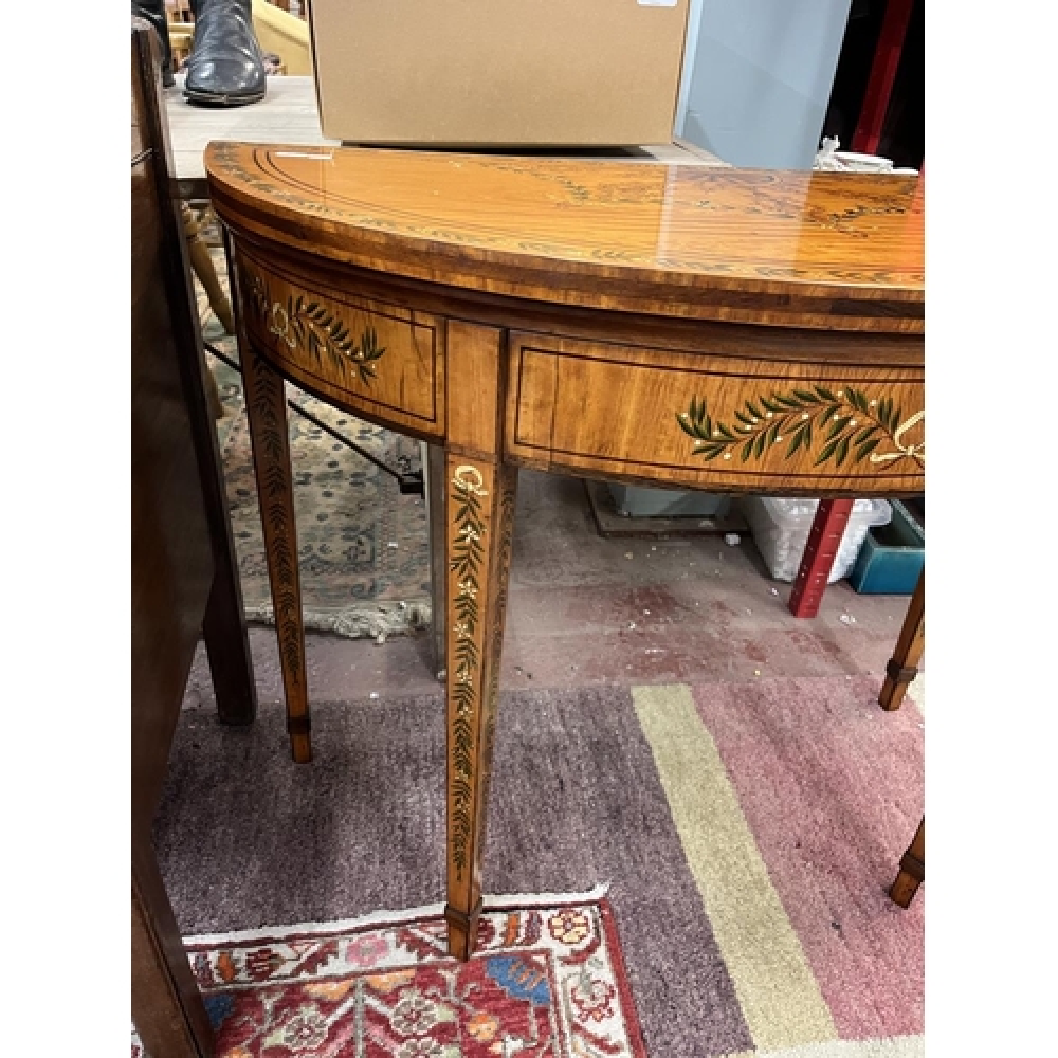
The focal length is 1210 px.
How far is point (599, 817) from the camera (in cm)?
178.5
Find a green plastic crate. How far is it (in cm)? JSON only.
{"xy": [891, 557], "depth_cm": 237.4}
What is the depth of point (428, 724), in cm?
196.1
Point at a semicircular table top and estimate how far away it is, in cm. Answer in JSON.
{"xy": [599, 231], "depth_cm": 110.7}
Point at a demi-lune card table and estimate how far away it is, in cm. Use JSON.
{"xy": [568, 358], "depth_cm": 107.2}
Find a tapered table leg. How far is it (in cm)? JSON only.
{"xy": [475, 669], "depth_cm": 131.4}
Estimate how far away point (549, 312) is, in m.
1.051
